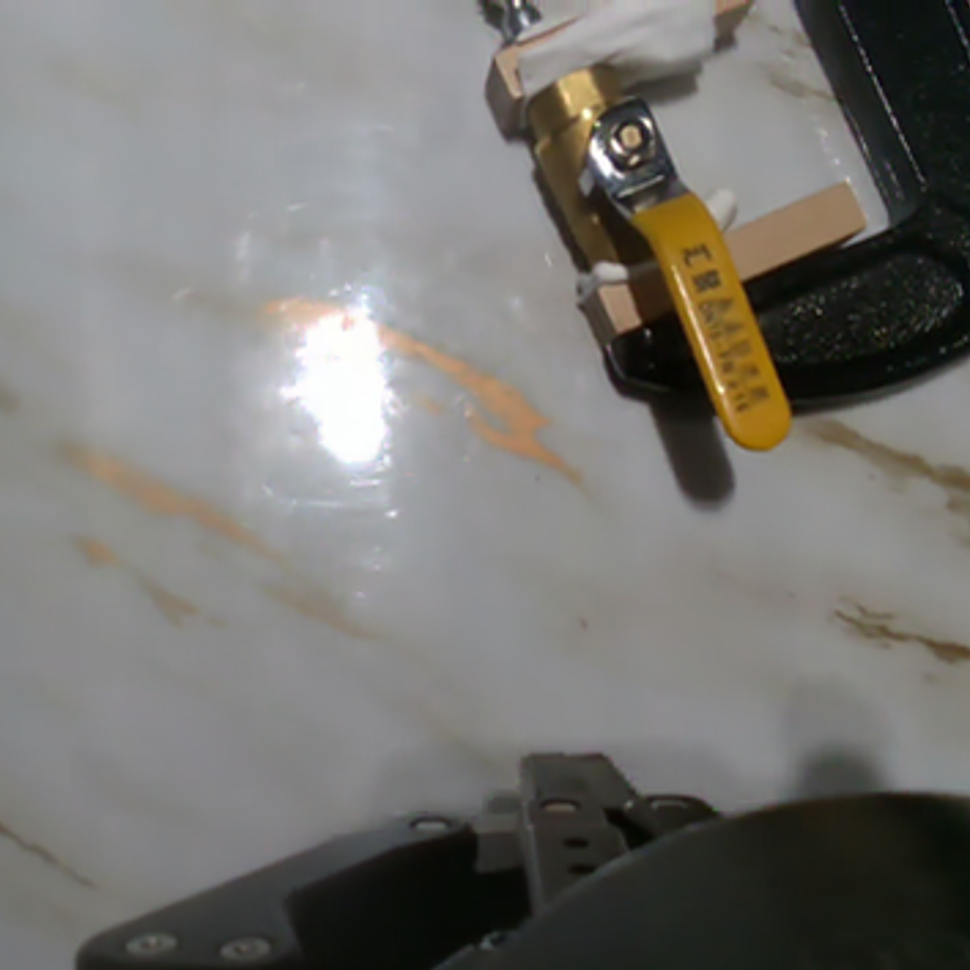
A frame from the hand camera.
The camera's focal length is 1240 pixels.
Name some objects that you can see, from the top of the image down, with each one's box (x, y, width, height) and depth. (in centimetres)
- wooden block: [488, 0, 266, 137]; 35.4 cm
- wooden block: [581, 181, 285, 164]; 34.5 cm

